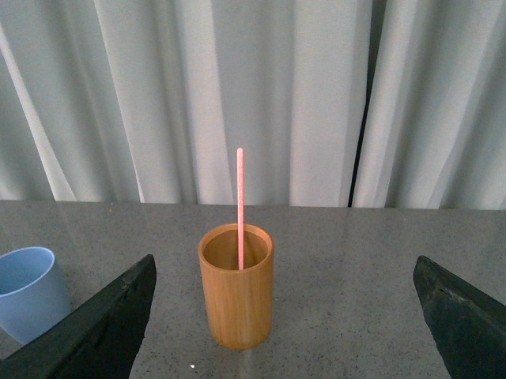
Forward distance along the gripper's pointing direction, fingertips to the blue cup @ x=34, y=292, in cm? 15.7
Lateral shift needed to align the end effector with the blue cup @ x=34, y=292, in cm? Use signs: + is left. 24.1
